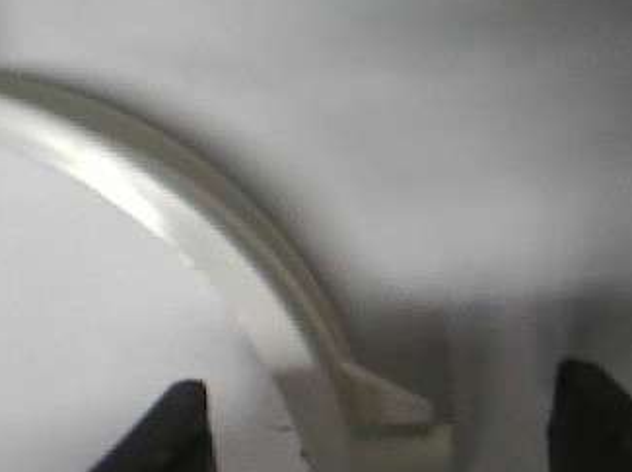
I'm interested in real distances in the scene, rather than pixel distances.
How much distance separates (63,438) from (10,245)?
29 mm

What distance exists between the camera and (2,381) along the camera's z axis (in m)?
0.14

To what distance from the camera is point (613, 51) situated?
123 millimetres

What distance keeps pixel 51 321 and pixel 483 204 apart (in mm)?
64

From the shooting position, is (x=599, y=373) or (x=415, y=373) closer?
(x=599, y=373)

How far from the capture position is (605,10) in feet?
0.40

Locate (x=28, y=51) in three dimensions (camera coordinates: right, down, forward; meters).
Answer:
(-0.039, -0.025, 0.133)

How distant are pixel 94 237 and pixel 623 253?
73 millimetres

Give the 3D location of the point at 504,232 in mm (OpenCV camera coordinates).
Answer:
(26, -1, 130)

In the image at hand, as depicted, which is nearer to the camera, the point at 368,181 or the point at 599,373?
the point at 599,373

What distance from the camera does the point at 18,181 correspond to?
137 mm

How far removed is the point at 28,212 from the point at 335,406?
0.05 metres

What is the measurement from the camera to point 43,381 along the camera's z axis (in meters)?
0.14

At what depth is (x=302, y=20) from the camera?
0.13 m

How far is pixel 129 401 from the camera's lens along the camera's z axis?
5.60 inches

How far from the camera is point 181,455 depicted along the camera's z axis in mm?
97

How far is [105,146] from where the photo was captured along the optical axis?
0.386 feet

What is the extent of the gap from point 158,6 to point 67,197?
1.17 inches

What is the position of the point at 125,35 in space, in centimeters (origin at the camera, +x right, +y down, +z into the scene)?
(-2.6, -2.7, 13.1)

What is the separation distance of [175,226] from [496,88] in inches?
1.80
